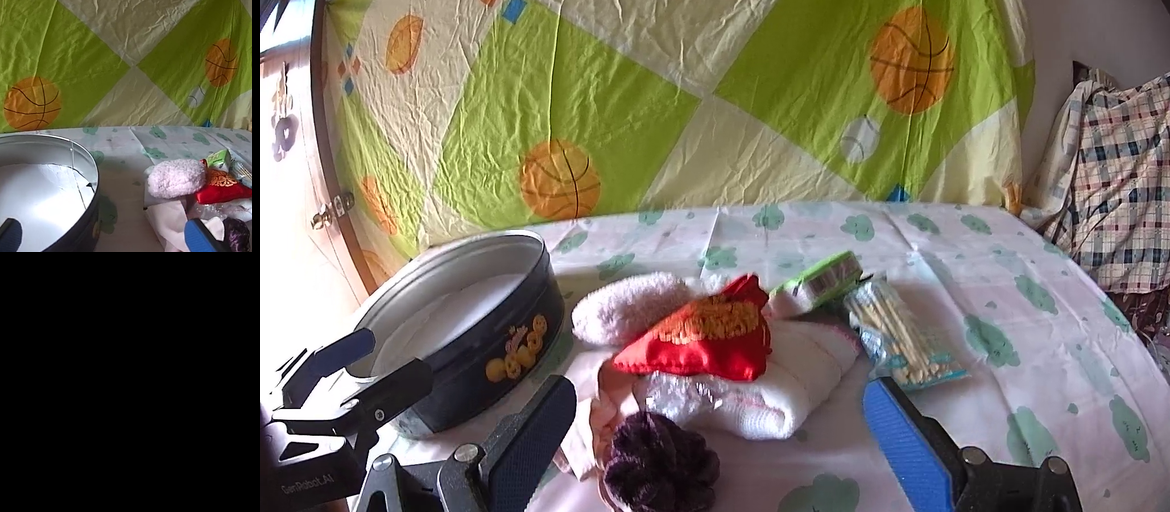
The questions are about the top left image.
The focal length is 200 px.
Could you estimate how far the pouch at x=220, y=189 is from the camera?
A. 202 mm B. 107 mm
A. 202 mm
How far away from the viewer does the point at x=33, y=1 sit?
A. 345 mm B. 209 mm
A. 345 mm
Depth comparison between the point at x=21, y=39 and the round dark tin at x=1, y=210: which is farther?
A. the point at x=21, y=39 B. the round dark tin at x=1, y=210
A. the point at x=21, y=39
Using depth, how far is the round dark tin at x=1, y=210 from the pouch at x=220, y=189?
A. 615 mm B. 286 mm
B. 286 mm
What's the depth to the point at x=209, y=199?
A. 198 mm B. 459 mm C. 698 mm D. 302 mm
A. 198 mm
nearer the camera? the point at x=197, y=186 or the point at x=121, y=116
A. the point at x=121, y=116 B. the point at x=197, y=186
B. the point at x=197, y=186
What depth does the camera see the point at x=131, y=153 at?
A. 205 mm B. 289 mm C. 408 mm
C. 408 mm
